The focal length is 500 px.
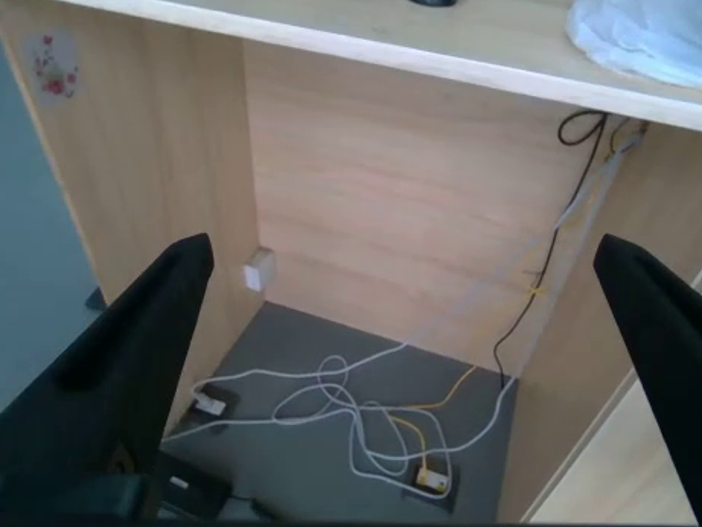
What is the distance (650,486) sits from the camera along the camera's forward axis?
655 millimetres

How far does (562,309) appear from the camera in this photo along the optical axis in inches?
39.97

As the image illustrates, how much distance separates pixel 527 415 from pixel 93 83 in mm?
989

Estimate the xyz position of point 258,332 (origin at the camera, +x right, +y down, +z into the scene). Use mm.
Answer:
(-249, 188, 1396)

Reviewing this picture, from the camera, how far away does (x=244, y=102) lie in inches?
42.56

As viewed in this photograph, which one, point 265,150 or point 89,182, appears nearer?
point 89,182

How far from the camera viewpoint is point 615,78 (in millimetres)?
392

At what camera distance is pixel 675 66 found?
379 millimetres

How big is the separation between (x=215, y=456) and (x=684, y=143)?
1087 millimetres

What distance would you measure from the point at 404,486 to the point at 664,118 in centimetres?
96.3

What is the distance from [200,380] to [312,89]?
0.740 meters

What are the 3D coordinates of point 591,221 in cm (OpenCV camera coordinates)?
(46.1, -8.0, 95.0)

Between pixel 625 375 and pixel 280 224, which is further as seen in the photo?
pixel 280 224

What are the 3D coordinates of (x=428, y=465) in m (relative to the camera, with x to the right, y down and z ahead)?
(0.179, 0.458, 1.144)

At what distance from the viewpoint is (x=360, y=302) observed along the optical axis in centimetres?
135.3

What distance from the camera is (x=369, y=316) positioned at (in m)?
1.375

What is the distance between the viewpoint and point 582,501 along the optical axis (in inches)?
28.80

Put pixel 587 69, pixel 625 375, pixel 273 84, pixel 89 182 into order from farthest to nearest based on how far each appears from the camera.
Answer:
pixel 273 84, pixel 89 182, pixel 625 375, pixel 587 69

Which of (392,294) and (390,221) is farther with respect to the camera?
(392,294)

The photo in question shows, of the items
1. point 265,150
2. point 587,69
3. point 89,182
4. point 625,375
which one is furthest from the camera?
point 265,150

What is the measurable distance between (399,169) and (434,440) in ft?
2.078

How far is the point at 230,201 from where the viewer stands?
1152 millimetres

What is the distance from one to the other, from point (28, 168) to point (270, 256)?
3.488 feet
